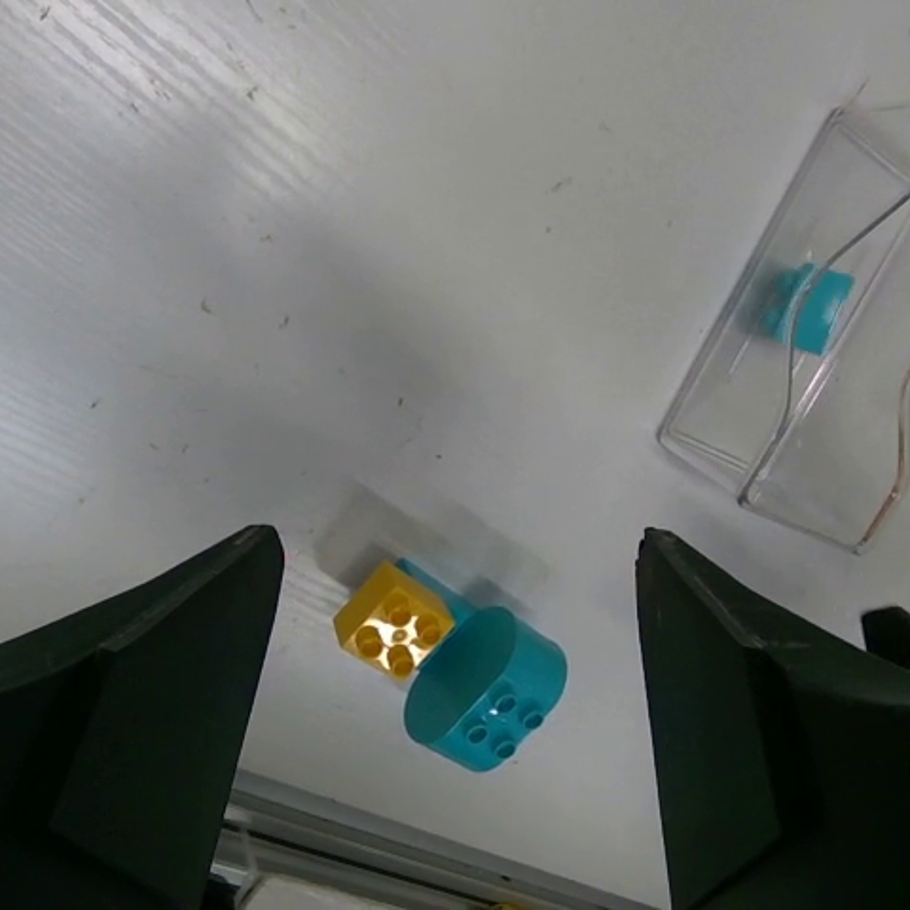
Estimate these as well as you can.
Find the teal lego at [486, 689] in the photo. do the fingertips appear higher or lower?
Higher
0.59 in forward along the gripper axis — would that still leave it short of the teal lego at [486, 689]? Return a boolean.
True
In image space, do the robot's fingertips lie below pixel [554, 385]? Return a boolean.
True
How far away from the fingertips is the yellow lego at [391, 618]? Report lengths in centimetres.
Approx. 13 cm
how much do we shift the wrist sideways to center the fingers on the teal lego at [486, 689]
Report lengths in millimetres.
Right: 11 mm
